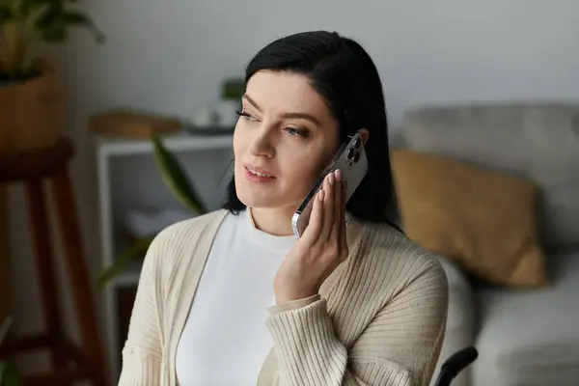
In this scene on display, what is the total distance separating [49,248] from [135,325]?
4.43 ft

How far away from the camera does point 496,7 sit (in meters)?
2.94

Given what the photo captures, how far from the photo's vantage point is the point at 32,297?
9.14ft

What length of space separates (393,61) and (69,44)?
38.4 inches

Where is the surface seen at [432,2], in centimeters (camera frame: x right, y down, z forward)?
(44, -59, 290)

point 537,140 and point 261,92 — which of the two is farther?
point 537,140

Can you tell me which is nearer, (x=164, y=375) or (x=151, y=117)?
(x=164, y=375)

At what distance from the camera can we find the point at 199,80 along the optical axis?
9.23ft

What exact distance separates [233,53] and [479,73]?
791 mm

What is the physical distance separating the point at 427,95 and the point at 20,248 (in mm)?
1325

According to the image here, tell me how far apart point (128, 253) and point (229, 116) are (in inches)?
20.6

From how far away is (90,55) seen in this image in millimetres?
2715

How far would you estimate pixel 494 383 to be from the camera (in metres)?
2.19

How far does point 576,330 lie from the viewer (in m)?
2.25

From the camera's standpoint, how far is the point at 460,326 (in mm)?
2250

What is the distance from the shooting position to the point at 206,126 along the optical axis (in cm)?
262

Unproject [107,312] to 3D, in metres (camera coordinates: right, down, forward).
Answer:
(-0.53, 0.34, 2.72)

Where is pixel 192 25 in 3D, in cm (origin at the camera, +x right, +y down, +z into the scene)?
(-28, -49, 277)

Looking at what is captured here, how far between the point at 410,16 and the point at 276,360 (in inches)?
77.5

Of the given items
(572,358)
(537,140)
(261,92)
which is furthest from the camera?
(537,140)

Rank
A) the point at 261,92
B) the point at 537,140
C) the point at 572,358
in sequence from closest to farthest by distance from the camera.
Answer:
1. the point at 261,92
2. the point at 572,358
3. the point at 537,140

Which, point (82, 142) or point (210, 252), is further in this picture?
point (82, 142)

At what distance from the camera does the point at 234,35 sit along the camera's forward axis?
2.80 meters
